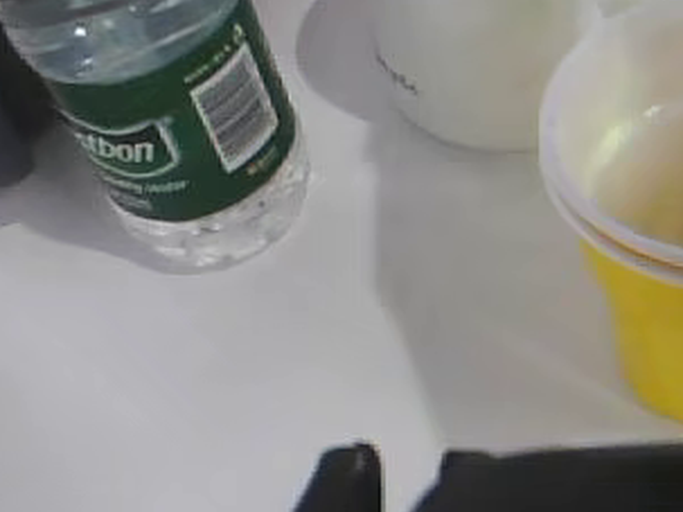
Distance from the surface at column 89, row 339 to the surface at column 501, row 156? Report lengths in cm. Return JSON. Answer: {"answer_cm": 13.3}
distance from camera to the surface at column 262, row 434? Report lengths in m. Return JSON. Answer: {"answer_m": 0.290}
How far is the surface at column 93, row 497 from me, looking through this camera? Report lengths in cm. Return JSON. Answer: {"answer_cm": 29.1}
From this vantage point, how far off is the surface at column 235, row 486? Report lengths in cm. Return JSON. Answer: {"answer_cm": 28.3}
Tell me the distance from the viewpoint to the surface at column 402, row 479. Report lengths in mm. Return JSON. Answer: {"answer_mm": 273}
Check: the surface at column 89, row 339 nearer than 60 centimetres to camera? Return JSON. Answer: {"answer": true}
